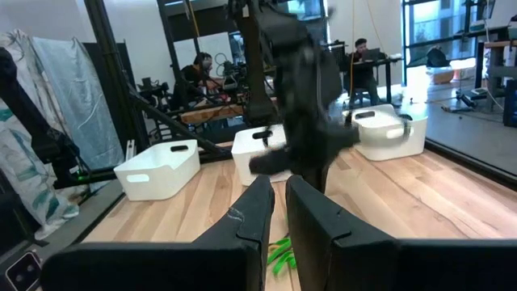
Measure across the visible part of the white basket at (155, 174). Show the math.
Real span ≈ 19.5 cm
Edges: (124, 191), (197, 152)
Apparent span = √((197 − 124)² + (191 − 152)²) = 83 px
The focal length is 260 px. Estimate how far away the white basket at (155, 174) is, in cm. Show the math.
Depth = focal length × real span / apparent span = 260 × 19.5 / 83 = 61.1 cm
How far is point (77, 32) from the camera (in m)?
2.88
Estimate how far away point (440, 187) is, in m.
0.44
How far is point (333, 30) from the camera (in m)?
3.80
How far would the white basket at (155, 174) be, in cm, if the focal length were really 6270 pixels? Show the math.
Depth = focal length × real span / apparent span = 6270 × 19.5 / 83 = 1473.1 cm
